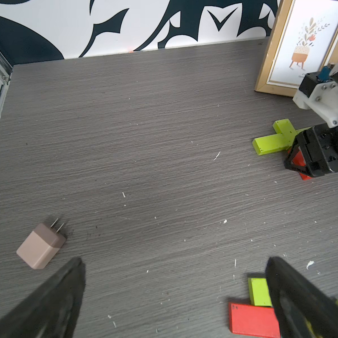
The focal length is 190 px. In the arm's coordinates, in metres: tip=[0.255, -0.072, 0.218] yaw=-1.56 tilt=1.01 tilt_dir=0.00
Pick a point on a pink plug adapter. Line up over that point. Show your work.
Pink plug adapter: at (40, 248)
Where the gripper would land: (170, 280)
Gap right in the picture ≈ -0.186 m
Gap up in the picture ≈ 0.036 m
Picture right, in the arm's axes = (cos(yaw), sin(yaw)) = (cos(-1.56), sin(-1.56)) = (0.011, -1.000)
Picture up, in the arm's axes = (-sin(yaw), cos(yaw)) = (1.000, 0.011)
Move = gap right × picture right + gap up × picture up = -0.186 × (0.011, -1.000) + 0.036 × (1.000, 0.011) = (0.034, 0.186) m
New position = tip + move = (0.255, -0.072) + (0.034, 0.186) = (0.289, 0.114) m
Length of the move = √(0.034² + 0.186²) = 0.189 m
Already lined up (within 0.02 m)? 0.189 ≥ 0.02, so no
